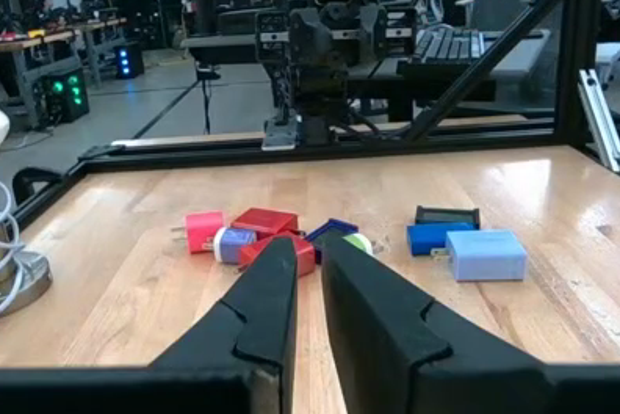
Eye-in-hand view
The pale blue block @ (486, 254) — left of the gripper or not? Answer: no
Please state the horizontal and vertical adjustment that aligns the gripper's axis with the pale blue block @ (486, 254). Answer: right: 17.7 centimetres, down: 15.6 centimetres
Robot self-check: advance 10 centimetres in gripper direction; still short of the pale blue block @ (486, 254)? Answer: yes
